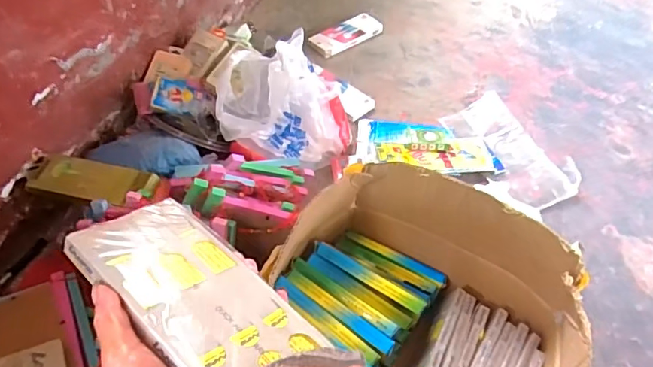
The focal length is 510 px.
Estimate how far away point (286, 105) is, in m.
0.916
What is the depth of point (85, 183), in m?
0.845
